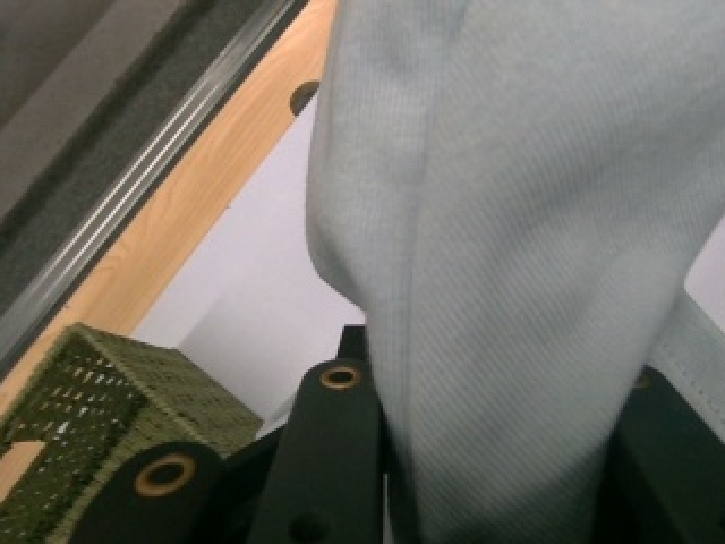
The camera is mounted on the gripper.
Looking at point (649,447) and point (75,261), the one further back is point (75,261).
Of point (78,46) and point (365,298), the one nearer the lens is point (365,298).
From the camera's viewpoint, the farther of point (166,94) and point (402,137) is point (166,94).
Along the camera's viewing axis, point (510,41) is two inches out.
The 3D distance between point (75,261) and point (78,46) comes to twenty-five inches.
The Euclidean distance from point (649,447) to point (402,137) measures two inches.
